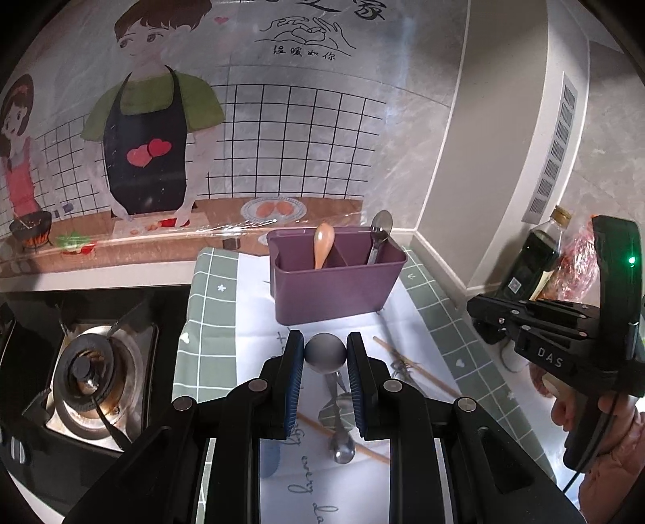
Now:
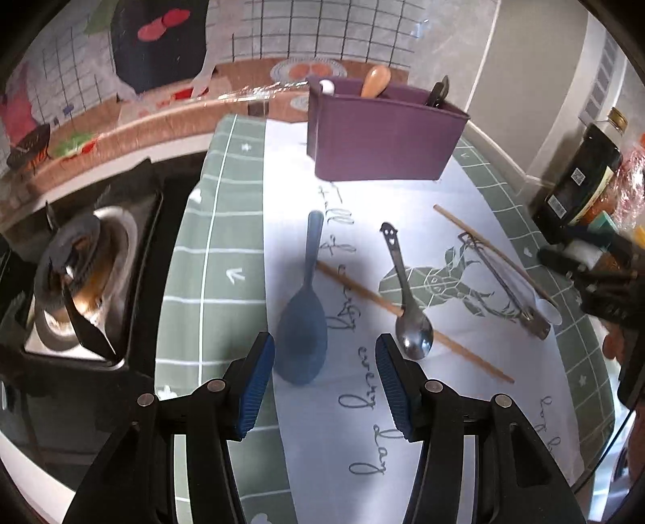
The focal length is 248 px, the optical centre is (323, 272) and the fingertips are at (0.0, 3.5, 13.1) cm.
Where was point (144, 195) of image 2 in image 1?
[144, 327]
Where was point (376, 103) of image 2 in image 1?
[322, 272]
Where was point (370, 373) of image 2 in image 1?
[309, 472]
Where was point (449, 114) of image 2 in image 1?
[386, 265]
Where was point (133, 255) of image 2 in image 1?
[141, 379]
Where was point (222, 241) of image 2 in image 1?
[207, 380]
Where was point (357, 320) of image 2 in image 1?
[302, 438]
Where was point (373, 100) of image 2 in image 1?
[320, 270]
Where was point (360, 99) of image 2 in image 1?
[309, 271]
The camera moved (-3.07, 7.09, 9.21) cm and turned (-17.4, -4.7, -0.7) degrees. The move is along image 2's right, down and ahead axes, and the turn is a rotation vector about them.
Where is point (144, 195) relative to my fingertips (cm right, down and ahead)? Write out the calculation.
Match in image 1: (144, 327)
Lens distortion: too large to triangulate
Estimated depth ≈ 21.3 cm
Right of the camera ≈ -19.9 cm
Down from the camera ≈ -8.6 cm
Offset = (right, down, depth) − fingertips = (-19.9, -8.6, 21.3) − (0.0, 3.5, 13.1) = (-19.9, -12.1, 8.2) cm
Between the fingers? no
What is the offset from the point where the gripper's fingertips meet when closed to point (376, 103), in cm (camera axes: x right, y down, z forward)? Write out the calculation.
Match in image 1: (322, 272)
Lens distortion: too large to triangulate
Estimated depth ≈ 19.1 cm
Right of the camera ≈ 5.0 cm
Down from the camera ≈ -16.0 cm
Offset = (right, down, depth) − fingertips = (5.0, -16.0, 19.1) − (0.0, 3.5, 13.1) = (5.0, -19.5, 6.0) cm
Between the fingers? no
